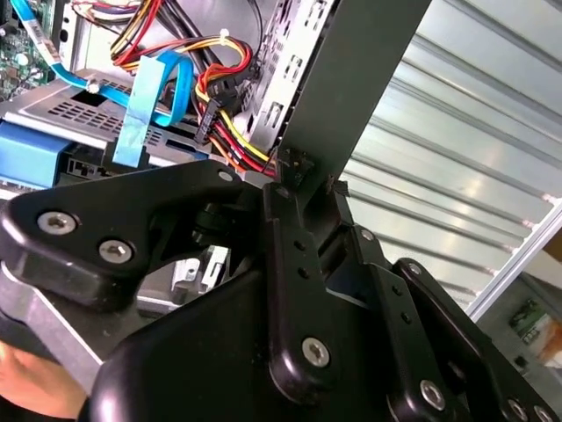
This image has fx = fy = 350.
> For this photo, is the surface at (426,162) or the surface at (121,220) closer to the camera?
the surface at (121,220)
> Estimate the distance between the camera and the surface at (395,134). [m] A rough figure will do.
0.36 meters
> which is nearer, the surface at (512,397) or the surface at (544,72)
the surface at (512,397)
